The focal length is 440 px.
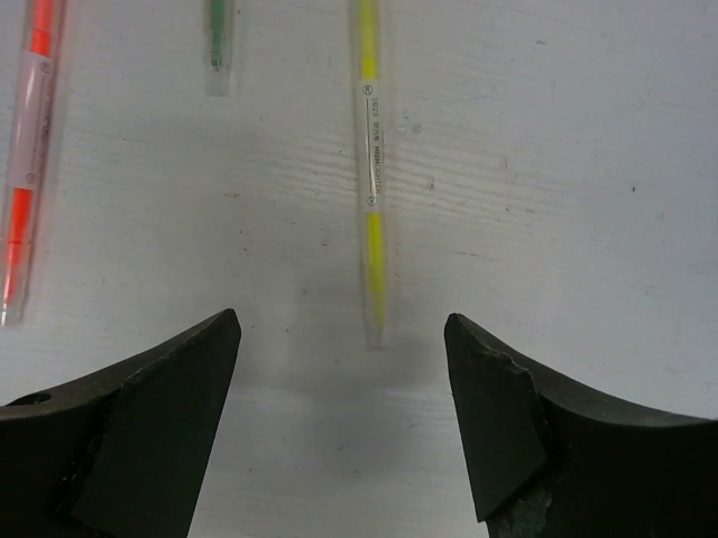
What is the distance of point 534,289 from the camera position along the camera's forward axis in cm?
17.9

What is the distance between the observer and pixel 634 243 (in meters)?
0.18

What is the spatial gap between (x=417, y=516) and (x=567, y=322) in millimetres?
105

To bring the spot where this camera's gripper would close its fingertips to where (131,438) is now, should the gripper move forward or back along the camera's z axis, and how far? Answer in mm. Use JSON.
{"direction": "back", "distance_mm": 70}

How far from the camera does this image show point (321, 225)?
17.3 centimetres

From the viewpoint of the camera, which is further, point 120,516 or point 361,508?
point 361,508

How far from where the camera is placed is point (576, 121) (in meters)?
0.17

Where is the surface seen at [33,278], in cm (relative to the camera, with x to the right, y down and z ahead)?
(-12.9, 0.1, 17.1)

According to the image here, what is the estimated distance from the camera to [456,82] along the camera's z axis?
0.17 m

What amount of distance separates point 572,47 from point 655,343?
0.412 ft

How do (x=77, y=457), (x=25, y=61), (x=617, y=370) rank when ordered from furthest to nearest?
(x=617, y=370) → (x=25, y=61) → (x=77, y=457)

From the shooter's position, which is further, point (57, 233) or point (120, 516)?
point (57, 233)

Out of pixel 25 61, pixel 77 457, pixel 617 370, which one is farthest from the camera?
pixel 617 370

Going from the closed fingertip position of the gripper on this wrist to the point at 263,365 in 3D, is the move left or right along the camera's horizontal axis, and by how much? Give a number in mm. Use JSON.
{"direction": "left", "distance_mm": 33}

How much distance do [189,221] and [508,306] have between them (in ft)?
0.43

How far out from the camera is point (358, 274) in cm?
17.6

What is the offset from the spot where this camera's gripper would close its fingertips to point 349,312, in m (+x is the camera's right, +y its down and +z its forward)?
(0.002, -0.002, 0.028)

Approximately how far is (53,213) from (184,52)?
0.263 ft

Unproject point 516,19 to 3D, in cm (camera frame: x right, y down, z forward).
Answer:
(6.0, -9.8, 16.6)

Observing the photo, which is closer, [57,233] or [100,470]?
[100,470]

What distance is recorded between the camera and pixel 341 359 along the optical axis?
7.09 inches

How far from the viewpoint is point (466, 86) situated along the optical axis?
6.64 inches

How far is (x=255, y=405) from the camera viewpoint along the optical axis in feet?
0.59

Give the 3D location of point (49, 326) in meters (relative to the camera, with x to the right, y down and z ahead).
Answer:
(-0.124, 0.020, 0.174)

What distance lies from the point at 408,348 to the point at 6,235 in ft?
0.54

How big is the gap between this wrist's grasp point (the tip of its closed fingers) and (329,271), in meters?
0.03

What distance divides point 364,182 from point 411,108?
3.4 centimetres
